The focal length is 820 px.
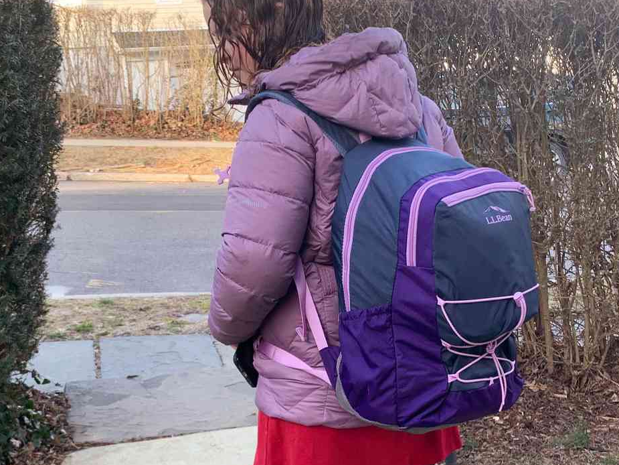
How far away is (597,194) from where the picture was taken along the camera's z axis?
3778mm

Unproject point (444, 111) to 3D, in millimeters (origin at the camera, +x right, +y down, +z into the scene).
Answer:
(623, -556, 3776)

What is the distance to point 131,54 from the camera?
707 inches

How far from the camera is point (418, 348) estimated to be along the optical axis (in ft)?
5.32

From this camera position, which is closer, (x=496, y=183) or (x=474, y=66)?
(x=496, y=183)

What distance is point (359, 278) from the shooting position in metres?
1.67

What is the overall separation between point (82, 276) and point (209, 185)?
664cm

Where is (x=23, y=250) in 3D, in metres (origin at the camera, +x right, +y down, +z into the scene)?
(-1.11, 0.07, 3.22)

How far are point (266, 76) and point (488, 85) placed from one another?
2.19m

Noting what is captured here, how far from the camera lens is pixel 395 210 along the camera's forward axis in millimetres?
1620

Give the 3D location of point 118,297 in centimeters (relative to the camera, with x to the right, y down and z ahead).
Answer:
(-150, 51, 647)

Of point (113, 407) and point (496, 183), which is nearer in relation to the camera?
point (496, 183)

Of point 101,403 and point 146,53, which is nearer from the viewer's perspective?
point 101,403

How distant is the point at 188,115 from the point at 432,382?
56.5 feet

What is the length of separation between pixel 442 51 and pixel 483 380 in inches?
90.8

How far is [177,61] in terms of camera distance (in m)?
18.0

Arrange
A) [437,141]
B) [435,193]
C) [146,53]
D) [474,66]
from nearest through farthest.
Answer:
[435,193] < [437,141] < [474,66] < [146,53]

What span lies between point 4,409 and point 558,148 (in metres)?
2.72

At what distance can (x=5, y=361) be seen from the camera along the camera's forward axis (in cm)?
322

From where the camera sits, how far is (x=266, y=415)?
1.87m

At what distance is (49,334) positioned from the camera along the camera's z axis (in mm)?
5377

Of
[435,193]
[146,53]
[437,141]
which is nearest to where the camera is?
[435,193]

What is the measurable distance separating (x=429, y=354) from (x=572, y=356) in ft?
8.87
